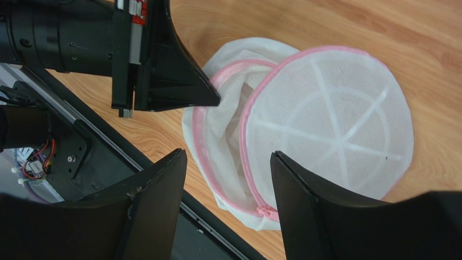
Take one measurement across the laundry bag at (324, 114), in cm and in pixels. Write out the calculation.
Real size ≈ 20.0 cm
Endpoints: (192, 154), (402, 91)
Size in the image = √((402 - 192)² + (154 - 91)²) = 219 px
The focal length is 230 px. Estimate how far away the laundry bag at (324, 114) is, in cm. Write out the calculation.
Distance from the camera = focal length × real size / size in the image = 230 × 20.0 / 219 = 21.0 cm
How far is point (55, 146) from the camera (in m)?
0.359
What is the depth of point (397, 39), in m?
0.216
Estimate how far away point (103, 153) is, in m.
0.338
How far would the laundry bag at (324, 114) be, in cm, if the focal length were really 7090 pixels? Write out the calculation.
Distance from the camera = focal length × real size / size in the image = 7090 × 20.0 / 219 = 647.5 cm
